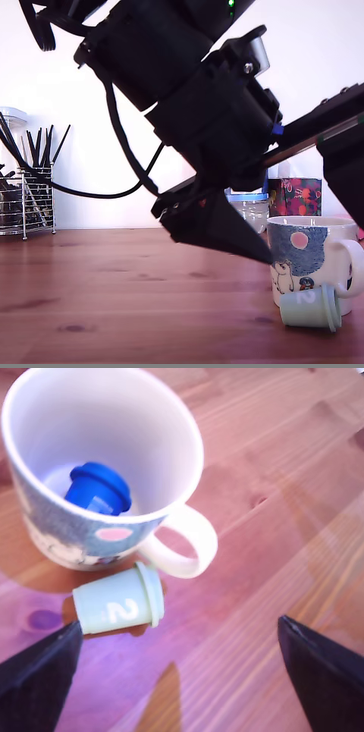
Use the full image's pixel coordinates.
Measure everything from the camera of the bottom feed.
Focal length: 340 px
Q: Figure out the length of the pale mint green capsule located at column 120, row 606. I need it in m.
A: 0.044 meters
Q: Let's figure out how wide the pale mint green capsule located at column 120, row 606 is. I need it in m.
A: 0.028 meters
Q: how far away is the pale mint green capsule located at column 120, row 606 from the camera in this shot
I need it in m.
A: 0.172 meters
